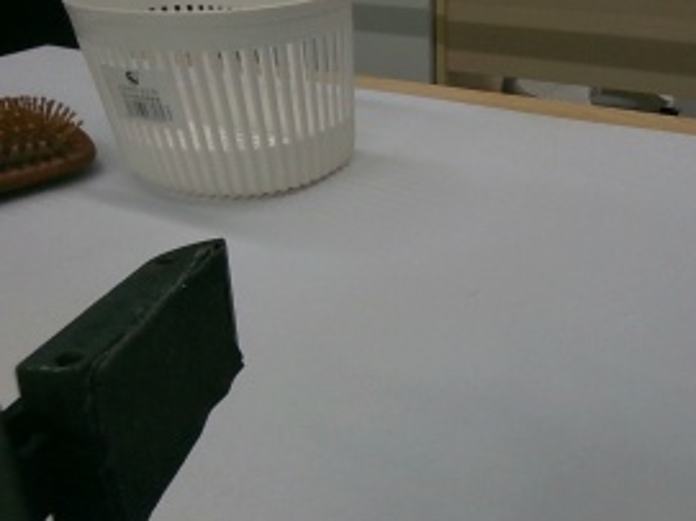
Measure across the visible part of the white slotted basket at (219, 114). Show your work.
Real span ≈ 14.3 cm
Edge pixels: (106, 113), (351, 14)
Apparent span = √((351 - 106)² + (113 - 14)²) = 264 px
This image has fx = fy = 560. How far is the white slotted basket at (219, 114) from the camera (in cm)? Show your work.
Distance = focal length · real span / apparent span = 560 · 14.3 / 264 = 30.3 cm
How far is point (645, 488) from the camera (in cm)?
15.8
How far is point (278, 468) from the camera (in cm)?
16.5
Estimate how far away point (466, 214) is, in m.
0.293
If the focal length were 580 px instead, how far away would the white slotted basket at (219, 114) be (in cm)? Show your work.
Distance = focal length · real span / apparent span = 580 · 14.3 / 264 = 31.4 cm
